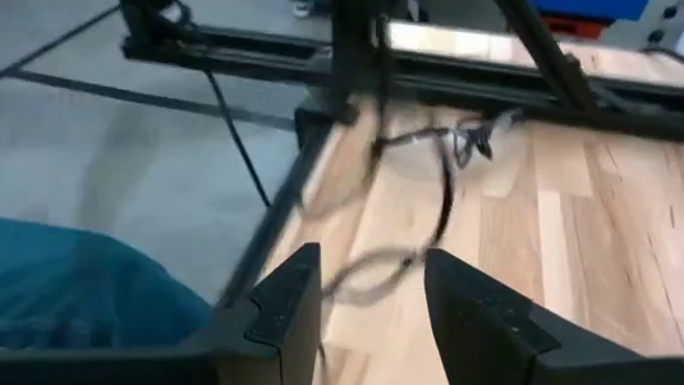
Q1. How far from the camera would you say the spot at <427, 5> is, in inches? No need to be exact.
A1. 93 inches.

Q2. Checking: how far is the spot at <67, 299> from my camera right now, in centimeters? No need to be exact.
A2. 47 centimeters.

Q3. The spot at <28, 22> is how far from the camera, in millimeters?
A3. 2267 millimeters.

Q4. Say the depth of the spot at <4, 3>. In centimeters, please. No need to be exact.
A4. 245 centimeters.

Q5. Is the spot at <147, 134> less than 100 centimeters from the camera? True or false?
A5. False.

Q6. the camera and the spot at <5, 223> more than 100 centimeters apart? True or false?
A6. False.

